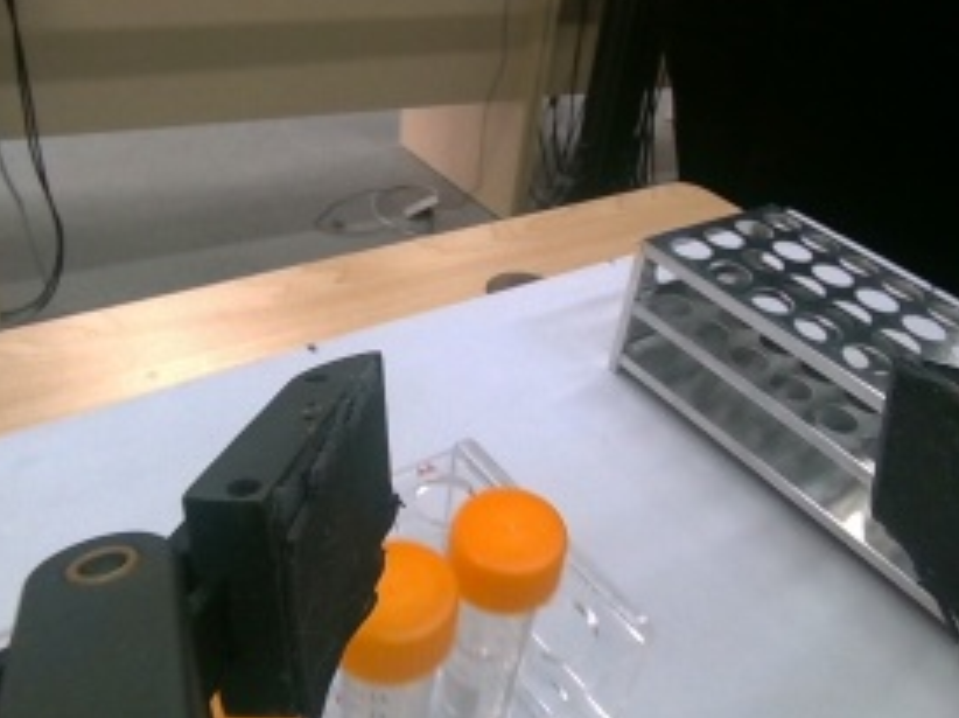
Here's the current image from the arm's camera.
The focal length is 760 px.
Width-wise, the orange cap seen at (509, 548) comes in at 20 mm.
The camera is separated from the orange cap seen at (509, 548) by 130 mm.
